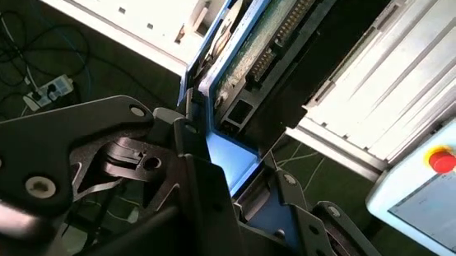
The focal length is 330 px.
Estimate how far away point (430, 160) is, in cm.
43.3
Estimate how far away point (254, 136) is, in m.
0.137
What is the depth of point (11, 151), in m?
0.073
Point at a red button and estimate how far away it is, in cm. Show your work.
Pixel: (442, 160)
Endpoints: (442, 151), (442, 173)
Size in pixels = 173 − 151 = 22 px
Actual size ≈ 3.0 cm
Distance from the camera = focal length × actual size ÷ size in pixels = 330 × 3.0 ÷ 22 = 45.0 cm
